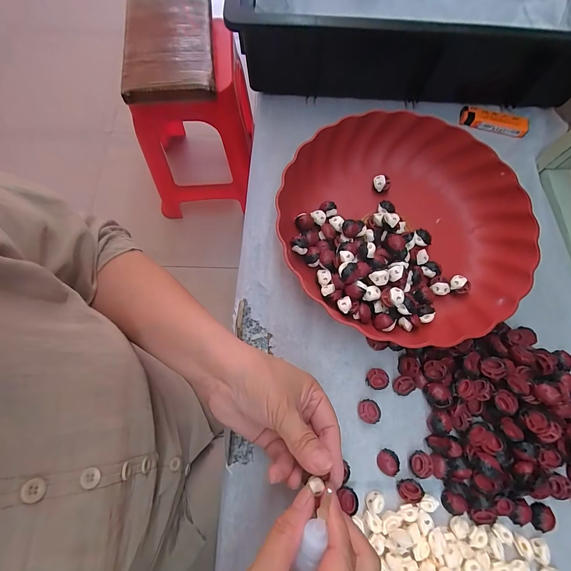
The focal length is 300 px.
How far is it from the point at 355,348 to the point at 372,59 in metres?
0.319

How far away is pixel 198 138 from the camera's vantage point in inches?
55.69

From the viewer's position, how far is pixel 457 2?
0.419 meters

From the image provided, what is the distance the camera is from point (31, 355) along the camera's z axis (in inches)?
7.14

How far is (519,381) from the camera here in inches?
10.34

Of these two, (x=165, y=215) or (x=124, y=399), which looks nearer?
(x=124, y=399)

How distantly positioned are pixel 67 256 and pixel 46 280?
6.1cm

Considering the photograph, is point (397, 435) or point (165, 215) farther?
point (165, 215)

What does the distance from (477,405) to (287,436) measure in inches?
7.25

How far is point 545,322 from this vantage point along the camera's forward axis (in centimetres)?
31.3

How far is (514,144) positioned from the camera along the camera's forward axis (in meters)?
0.385

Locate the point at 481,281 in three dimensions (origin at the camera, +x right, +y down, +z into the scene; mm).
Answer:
(199, -4, 308)

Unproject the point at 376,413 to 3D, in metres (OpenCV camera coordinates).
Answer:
(0.081, 0.114, 0.270)

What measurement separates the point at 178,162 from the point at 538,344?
1.586m

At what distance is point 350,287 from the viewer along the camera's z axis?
0.279 m

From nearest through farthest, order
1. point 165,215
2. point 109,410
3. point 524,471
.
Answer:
point 109,410 < point 524,471 < point 165,215

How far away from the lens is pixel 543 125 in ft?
1.299

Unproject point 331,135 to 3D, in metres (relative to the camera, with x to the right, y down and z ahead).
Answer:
(0.050, -0.163, 0.329)

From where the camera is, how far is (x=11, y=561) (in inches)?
6.13

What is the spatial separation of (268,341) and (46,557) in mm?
198

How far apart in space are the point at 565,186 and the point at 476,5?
0.279 metres

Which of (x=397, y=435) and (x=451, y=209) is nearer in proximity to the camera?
(x=397, y=435)

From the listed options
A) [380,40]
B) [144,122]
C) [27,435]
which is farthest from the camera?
[144,122]
